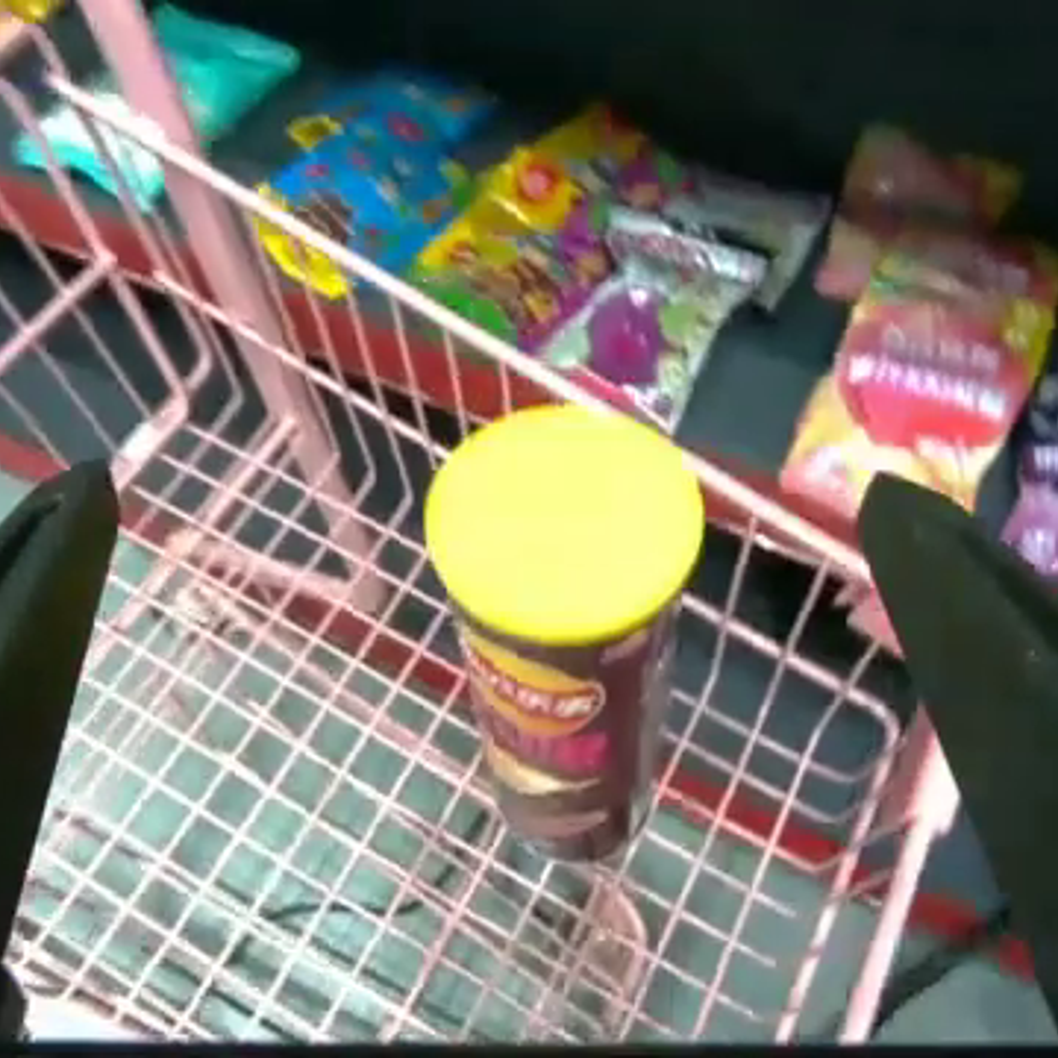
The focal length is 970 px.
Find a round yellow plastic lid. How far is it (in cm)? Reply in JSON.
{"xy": [562, 509], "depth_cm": 23.9}
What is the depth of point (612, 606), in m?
0.225
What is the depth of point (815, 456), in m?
0.594
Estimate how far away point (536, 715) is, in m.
0.268
